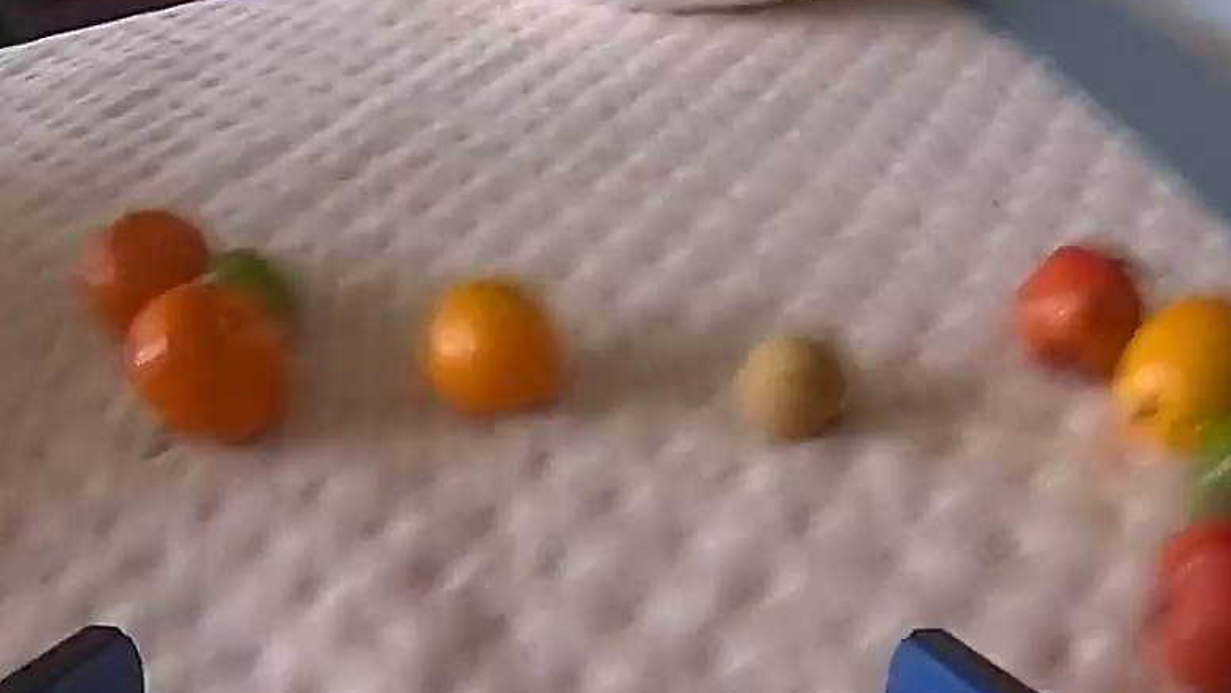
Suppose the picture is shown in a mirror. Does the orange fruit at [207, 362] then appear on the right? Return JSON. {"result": "yes"}
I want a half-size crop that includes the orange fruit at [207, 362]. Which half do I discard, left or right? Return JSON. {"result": "right"}
